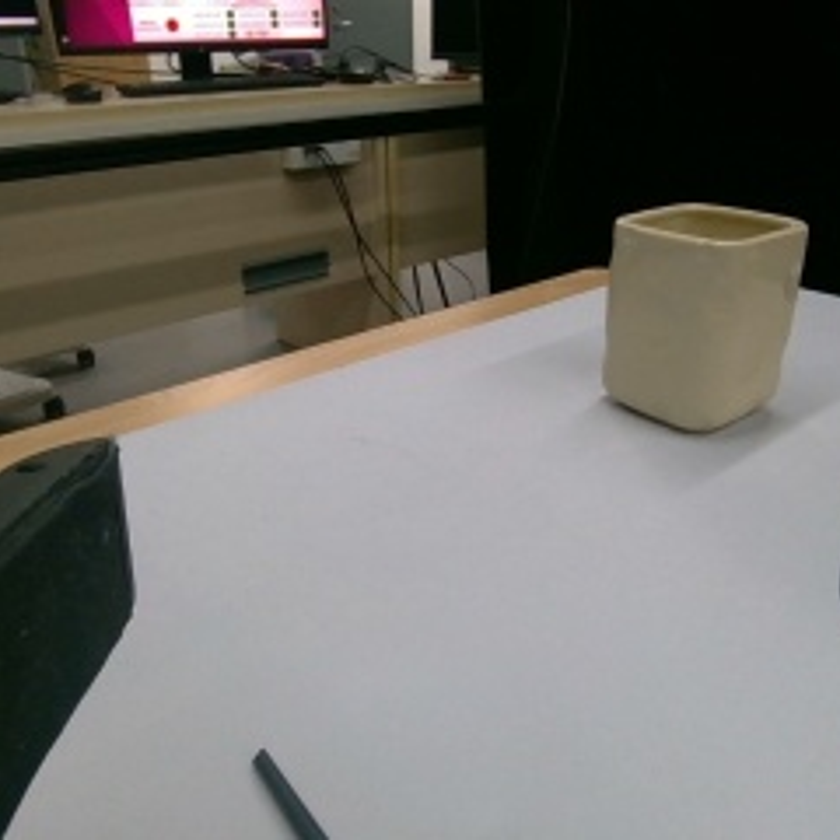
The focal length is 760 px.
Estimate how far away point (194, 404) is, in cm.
51.6
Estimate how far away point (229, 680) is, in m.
0.265
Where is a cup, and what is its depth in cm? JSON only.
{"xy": [708, 316], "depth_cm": 37.8}
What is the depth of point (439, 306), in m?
2.006
